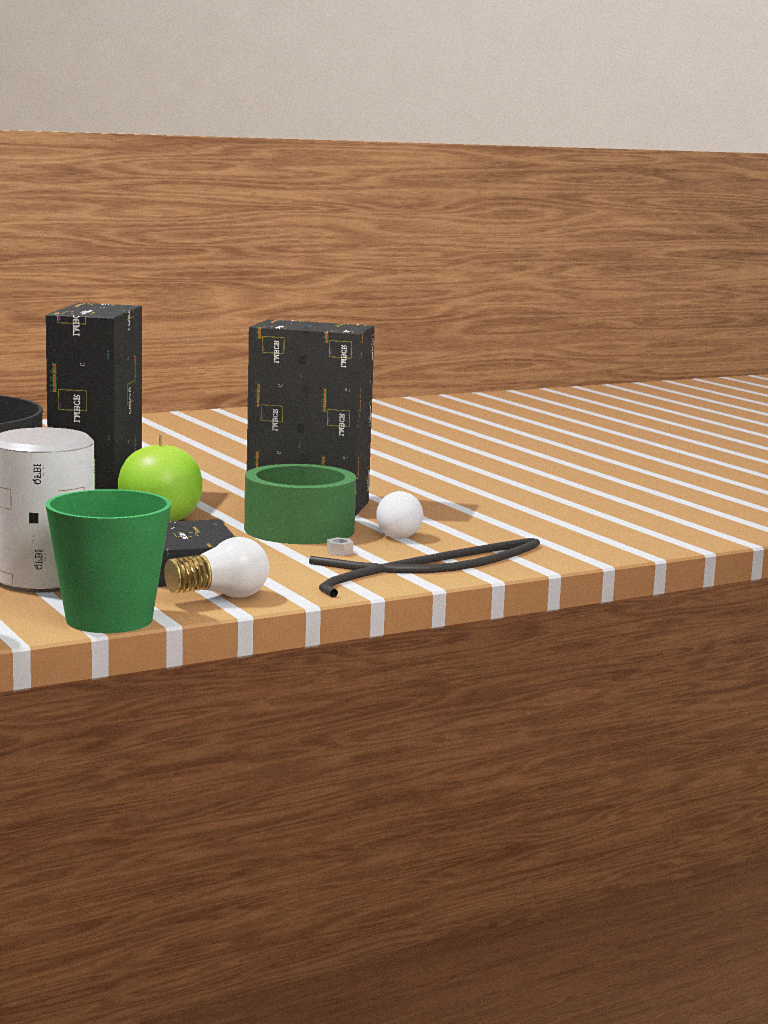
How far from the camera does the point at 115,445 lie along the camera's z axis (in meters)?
1.374

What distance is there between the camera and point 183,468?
134.2cm

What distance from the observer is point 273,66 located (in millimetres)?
3895

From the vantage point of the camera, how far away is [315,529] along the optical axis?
51.88 inches

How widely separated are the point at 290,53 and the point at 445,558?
2.837 metres

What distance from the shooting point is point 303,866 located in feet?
7.010

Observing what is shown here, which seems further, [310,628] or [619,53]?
[619,53]

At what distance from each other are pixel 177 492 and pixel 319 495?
0.123m

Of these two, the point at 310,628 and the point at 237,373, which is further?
the point at 237,373

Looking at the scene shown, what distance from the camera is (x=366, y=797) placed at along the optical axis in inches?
85.21

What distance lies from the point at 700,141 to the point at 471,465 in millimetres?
1898

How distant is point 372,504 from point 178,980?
90.7 centimetres

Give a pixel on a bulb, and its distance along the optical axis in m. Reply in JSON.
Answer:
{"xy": [221, 569], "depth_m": 1.138}

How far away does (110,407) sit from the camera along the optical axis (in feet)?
4.472

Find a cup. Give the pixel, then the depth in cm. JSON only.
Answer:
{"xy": [108, 556], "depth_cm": 105.3}

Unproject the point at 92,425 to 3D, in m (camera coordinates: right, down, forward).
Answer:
(-0.252, -0.075, 1.369)

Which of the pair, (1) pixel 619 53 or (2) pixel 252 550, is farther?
(1) pixel 619 53

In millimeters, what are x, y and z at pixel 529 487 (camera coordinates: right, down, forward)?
(143, -24, 1559)

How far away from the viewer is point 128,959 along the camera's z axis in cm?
203.0
